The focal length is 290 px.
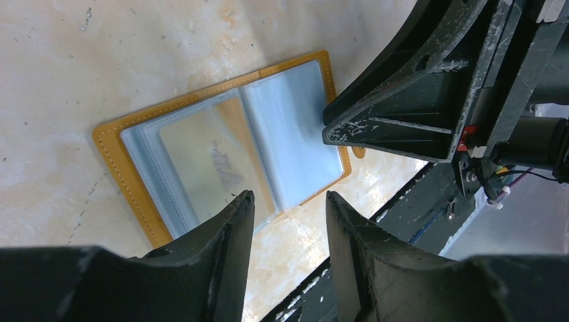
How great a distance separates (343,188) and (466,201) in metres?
0.21

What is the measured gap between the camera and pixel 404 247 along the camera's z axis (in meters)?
0.08

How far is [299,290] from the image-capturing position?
0.816 feet

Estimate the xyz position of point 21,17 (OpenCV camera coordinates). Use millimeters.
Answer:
(-116, -63, 125)

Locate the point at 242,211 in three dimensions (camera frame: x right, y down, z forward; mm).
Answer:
(-19, 20, 117)

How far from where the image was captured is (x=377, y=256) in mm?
69

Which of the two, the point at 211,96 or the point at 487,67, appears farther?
the point at 211,96

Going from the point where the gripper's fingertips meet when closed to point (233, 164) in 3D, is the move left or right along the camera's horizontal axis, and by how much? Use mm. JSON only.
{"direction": "left", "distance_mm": 37}

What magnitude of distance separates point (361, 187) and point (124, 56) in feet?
0.68

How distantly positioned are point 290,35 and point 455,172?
26.7 centimetres

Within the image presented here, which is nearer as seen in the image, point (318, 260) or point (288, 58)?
point (288, 58)

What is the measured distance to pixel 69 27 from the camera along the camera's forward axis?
0.440ft

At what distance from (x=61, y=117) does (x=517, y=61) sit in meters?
0.21

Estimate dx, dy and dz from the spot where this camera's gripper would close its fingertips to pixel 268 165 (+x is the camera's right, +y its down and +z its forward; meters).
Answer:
(-0.015, -0.016, 0.056)

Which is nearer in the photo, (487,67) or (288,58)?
(487,67)

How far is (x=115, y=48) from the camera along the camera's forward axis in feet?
0.48

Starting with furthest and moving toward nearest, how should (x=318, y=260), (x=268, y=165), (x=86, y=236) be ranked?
(x=318, y=260) > (x=268, y=165) > (x=86, y=236)

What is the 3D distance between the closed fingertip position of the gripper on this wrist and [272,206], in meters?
0.07

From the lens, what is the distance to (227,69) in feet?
0.58

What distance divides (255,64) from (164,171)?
0.288 ft

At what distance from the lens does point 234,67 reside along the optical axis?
180 mm

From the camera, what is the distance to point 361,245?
8.2 cm

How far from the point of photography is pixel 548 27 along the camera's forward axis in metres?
0.11

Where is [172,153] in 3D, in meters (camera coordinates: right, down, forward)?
(-0.069, -0.005, 0.170)

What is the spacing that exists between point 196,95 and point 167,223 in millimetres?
79

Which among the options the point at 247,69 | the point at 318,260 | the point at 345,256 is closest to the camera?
the point at 345,256

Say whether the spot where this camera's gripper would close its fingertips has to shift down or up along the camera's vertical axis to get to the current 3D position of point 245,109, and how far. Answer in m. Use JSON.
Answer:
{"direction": "up", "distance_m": 0.052}
